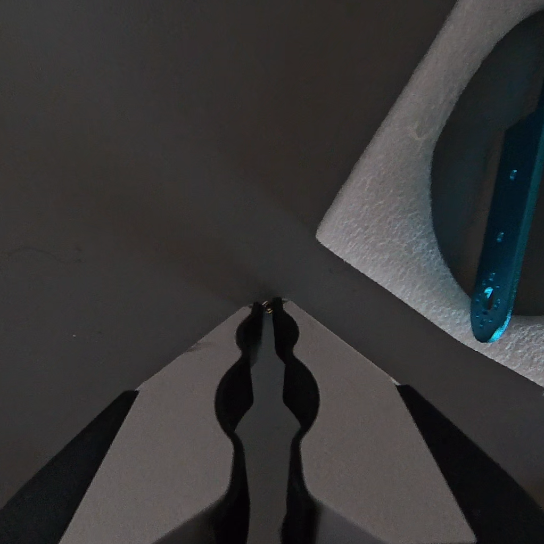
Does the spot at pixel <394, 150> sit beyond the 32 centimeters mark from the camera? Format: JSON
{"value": false}
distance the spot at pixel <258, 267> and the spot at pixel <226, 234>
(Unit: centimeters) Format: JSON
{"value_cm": 1.6}
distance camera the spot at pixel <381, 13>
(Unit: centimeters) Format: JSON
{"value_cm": 13.9}
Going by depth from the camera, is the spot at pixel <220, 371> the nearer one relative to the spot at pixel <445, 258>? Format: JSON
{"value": true}
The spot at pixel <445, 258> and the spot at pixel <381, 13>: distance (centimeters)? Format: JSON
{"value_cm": 7.5}
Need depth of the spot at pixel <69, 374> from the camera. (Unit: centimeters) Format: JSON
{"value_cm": 16.1}
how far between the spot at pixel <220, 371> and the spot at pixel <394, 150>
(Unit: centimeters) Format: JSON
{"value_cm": 8.2}
